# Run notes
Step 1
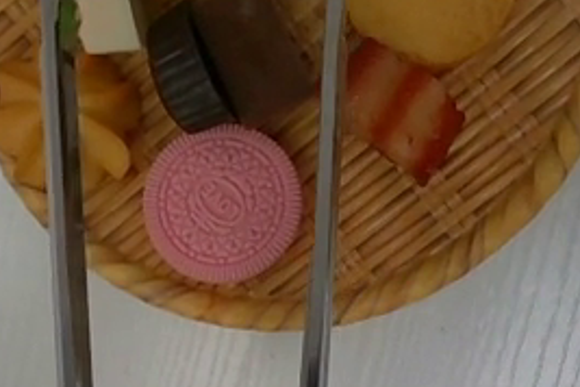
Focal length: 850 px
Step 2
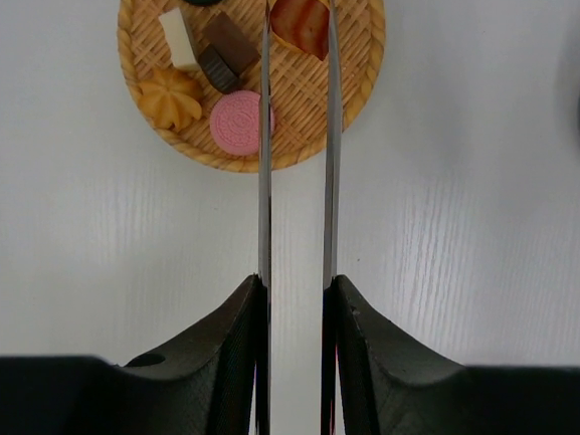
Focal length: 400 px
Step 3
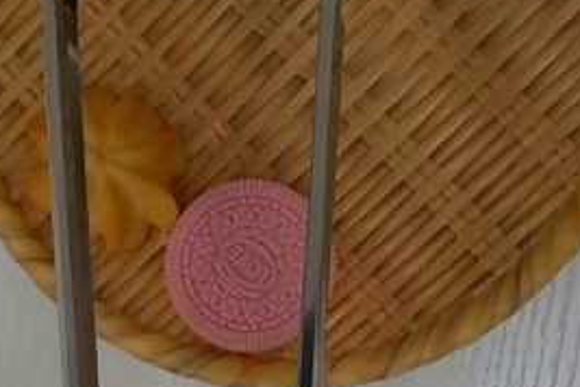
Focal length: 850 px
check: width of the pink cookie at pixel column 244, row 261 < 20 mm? no
